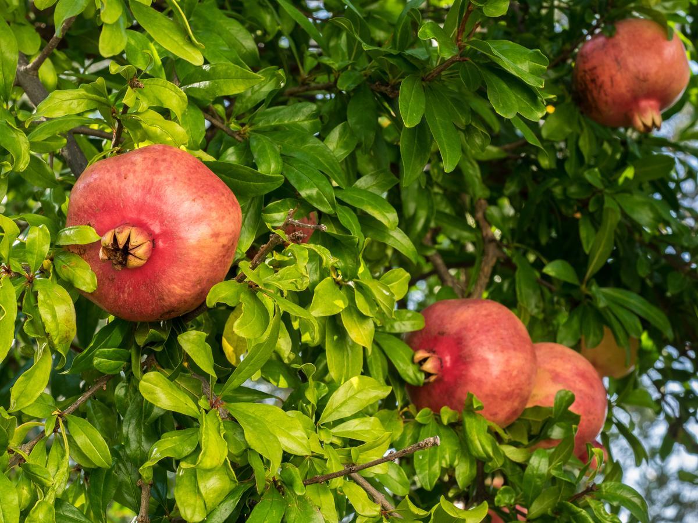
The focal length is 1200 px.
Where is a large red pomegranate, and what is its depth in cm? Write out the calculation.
Location: (154, 231)
Edge pixels: (144, 147), (165, 318)
Size in the image = sqrt((165 - 144)^2 + (318 - 147)^2) = 172 px
Real size: about 9.5 cm
Depth = focal length * real size / size in the image = 1200 * 9.5 / 172 = 66.3 cm
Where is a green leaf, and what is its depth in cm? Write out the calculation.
Location: (443, 130)
Edge pixels: (429, 88), (455, 167)
Size in the image = sqrt((455 - 429)^2 + (167 - 88)^2) = 83 px
Real size: about 5.2 cm
Depth = focal length * real size / size in the image = 1200 * 5.2 / 83 = 75.2 cm
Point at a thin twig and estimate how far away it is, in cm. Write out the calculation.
Location: (377, 462)
Edge pixels: (303, 483), (440, 440)
Size in the image = sqrt((440 - 303)^2 + (483 - 440)^2) = 144 px
Real size: about 7.7 cm
Depth = focal length * real size / size in the image = 1200 * 7.7 / 144 = 64.2 cm
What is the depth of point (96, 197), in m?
0.662
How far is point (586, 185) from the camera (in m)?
1.052
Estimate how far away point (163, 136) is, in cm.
70.0
